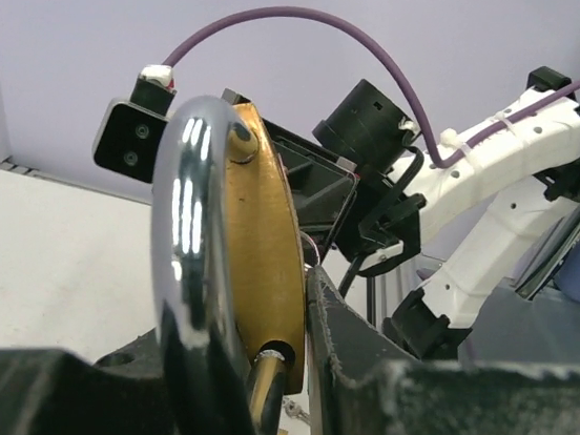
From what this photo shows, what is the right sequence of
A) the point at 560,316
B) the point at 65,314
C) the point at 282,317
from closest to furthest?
the point at 282,317 → the point at 65,314 → the point at 560,316

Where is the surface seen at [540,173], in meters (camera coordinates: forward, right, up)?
(0.452, 0.251, 0.044)

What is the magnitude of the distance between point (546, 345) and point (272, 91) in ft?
2.061

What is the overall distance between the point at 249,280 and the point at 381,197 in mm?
250

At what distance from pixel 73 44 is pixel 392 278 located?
68.0 centimetres

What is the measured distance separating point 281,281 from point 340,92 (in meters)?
0.680

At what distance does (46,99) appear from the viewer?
823 mm

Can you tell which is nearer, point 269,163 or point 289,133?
point 269,163

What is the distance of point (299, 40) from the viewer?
2.316 feet

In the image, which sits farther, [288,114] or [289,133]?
[288,114]

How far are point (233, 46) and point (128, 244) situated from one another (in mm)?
363

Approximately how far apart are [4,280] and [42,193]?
213mm

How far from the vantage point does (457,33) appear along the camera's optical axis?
2.207 ft

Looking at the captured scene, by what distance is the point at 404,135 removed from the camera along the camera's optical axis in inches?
12.10

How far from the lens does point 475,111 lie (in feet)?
2.406

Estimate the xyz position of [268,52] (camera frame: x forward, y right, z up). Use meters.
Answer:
(0.722, -0.034, 0.262)

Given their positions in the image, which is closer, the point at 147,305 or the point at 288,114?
the point at 147,305

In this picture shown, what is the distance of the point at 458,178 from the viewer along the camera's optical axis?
1.217ft

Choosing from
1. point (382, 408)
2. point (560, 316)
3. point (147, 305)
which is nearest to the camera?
point (382, 408)

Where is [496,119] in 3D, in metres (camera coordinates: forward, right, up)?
(0.403, 0.184, 0.088)

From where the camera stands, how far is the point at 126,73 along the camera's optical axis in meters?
0.775

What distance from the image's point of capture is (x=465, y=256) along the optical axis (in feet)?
1.731

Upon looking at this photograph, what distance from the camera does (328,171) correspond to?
0.216 meters
